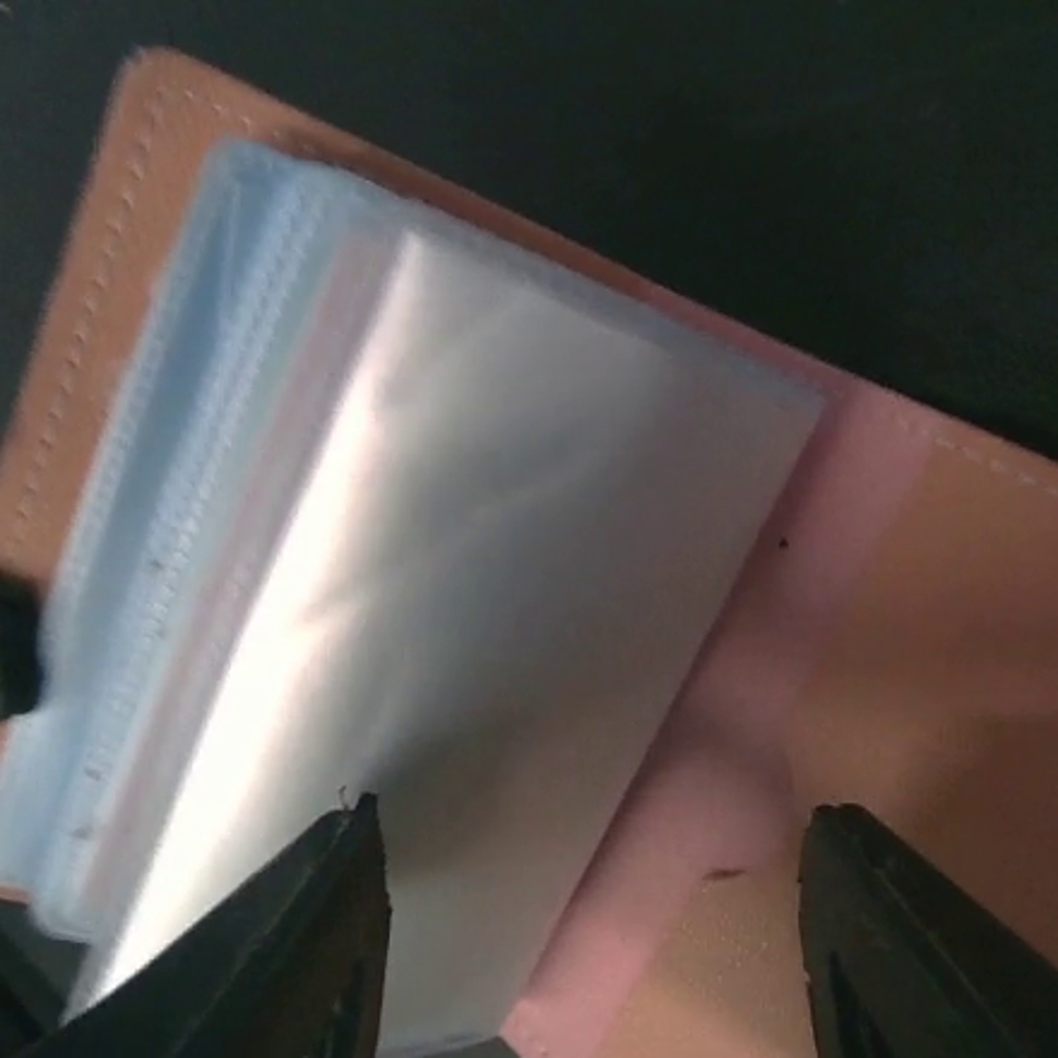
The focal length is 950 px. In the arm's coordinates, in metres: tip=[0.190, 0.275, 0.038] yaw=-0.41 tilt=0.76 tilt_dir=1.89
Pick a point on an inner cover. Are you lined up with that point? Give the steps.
Inner cover: at (602, 912)
Where the gripper would land, going straight down: (704, 813)
Offset right in the picture ~ -0.015 m
Offset up in the picture ~ -0.014 m
Picture right, in the arm's axes = (cos(yaw), sin(yaw)) = (cos(-0.41), sin(-0.41)) = (0.917, -0.399)
Picture up, in the arm's axes = (-sin(yaw), cos(yaw)) = (0.399, 0.917)
Move = offset right * picture right + offset up * picture up = -0.015 * (0.917, -0.399) + (-0.014) * (0.399, 0.917) = (-0.019, -0.007) m
New position = tip + move = (0.190, 0.275) + (-0.019, -0.007) = (0.171, 0.268) m
Distance to move = sqrt((-0.019)**2 + (-0.007)**2) = 0.02025 m
Lined up (within 0.02 m)? 0.02025 >= 0.02, so no
